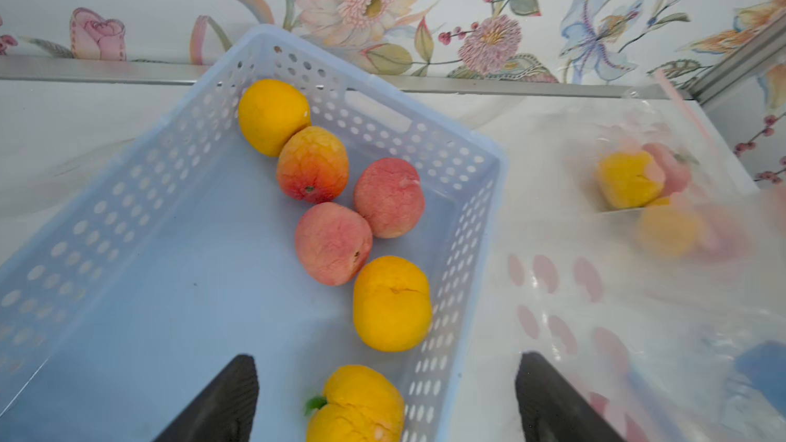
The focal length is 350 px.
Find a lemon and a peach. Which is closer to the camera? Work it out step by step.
Lemon: pixel (274, 110), depth: about 29.4 cm
Peach: pixel (333, 238), depth: about 25.8 cm
Depths: 25.8 < 29.4
Answer: peach
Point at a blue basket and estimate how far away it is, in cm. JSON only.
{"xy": [162, 270], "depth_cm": 26.7}
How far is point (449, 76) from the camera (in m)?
0.506
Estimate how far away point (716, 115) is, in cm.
64.5
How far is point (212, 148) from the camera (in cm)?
30.7
